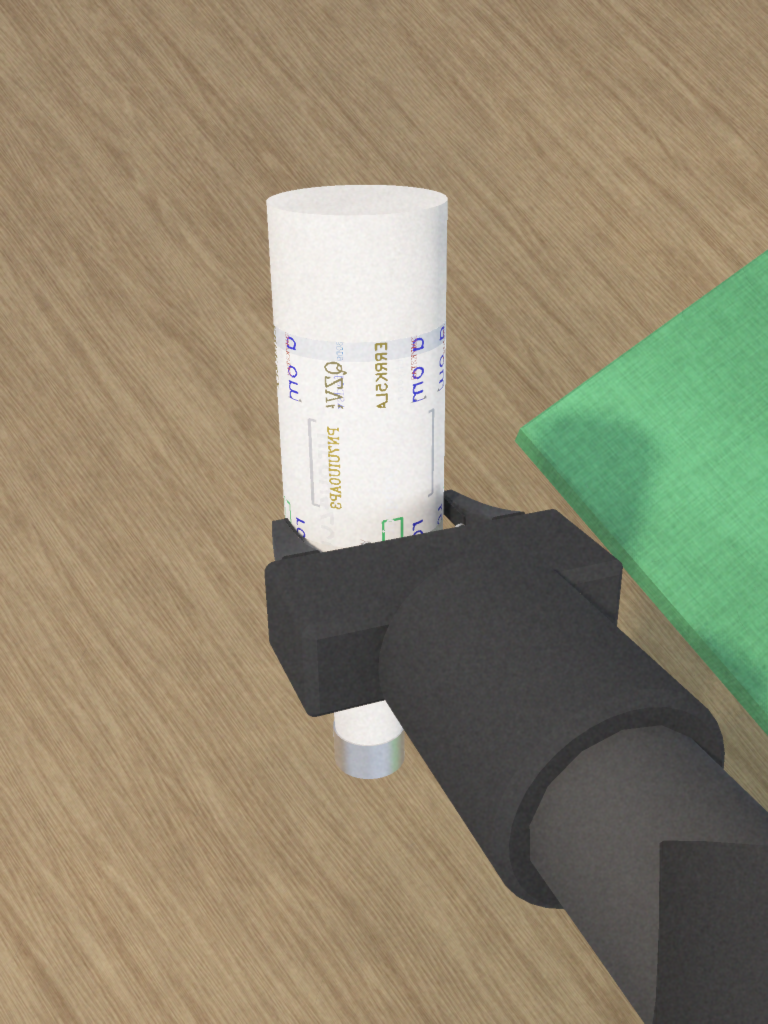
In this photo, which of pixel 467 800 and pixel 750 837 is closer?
pixel 750 837

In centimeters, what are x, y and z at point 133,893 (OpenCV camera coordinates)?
(-36.3, 55.2, 152.3)

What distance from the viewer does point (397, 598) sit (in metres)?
0.310

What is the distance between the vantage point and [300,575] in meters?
0.323

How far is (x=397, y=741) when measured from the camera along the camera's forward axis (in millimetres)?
435

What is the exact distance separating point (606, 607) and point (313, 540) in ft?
0.353

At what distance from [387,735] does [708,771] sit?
0.707ft

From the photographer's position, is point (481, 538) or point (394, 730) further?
point (394, 730)

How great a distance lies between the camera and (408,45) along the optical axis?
203.3cm

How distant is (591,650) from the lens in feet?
0.836

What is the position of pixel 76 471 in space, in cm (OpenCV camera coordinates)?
(-50.4, -6.6, 172.4)

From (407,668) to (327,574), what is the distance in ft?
0.164

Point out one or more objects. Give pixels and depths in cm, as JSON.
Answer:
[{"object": "bottle", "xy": [361, 387], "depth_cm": 34.6}]

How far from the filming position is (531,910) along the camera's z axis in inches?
60.69

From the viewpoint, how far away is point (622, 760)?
23.2 centimetres

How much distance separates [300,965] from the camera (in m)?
1.503

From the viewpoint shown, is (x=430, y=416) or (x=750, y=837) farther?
(x=430, y=416)

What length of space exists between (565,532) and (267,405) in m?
1.466
